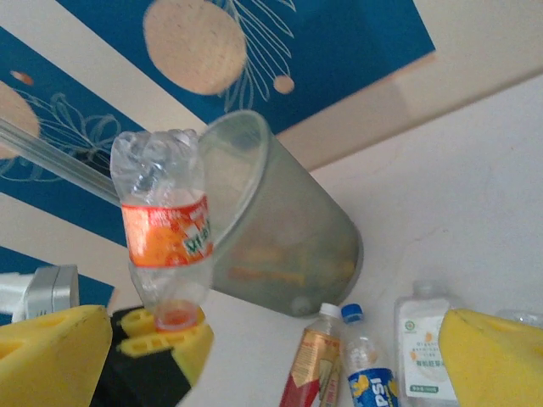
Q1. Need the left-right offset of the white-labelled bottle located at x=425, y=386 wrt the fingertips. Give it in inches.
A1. Right: 6.6 inches.

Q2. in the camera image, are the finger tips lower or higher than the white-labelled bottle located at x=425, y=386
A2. Higher.

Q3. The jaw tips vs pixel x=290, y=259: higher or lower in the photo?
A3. Lower.

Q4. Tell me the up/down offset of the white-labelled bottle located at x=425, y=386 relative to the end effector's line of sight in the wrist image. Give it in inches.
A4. Down: 10.7 inches.

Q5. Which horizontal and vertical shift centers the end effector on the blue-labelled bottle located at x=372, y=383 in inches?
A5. Right: 4.7 inches, down: 11.8 inches.

